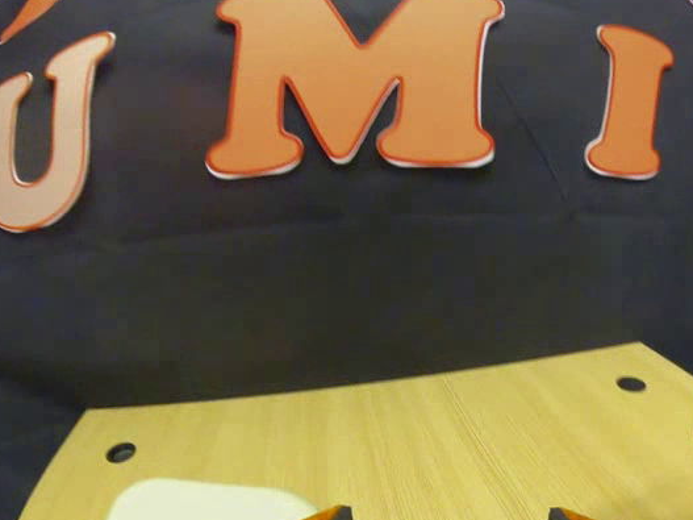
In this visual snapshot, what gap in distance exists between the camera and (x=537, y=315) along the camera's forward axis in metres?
0.633

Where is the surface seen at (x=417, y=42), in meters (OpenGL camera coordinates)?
(0.070, 0.331, -0.487)

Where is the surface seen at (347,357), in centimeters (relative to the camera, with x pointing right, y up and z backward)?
(-0.1, -17.5, -65.9)

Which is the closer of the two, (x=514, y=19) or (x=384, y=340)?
(x=514, y=19)

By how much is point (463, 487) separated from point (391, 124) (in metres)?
0.531

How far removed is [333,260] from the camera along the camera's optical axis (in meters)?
0.604

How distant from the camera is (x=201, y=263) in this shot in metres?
0.597

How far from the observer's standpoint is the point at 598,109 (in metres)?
0.517

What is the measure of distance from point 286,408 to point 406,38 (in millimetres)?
648

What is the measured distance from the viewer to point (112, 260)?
58.1 cm

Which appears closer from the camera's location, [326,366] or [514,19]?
[514,19]

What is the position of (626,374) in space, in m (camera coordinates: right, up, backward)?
(0.493, -0.219, -0.598)

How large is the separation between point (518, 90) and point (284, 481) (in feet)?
2.227

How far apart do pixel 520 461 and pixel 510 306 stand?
0.282 m

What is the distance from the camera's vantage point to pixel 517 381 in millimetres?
635

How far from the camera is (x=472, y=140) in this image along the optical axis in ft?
1.727

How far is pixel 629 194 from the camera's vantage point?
565mm

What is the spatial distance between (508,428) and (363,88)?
56.9 cm

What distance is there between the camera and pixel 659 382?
0.555 metres

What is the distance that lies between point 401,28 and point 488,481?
671 mm
